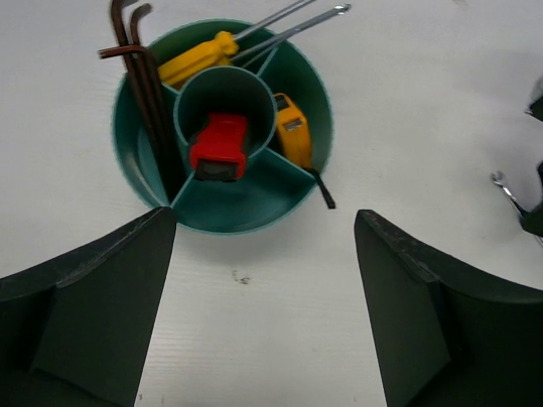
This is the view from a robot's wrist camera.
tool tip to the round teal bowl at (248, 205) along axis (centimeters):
11
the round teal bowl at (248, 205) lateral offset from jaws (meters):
0.02 to the left
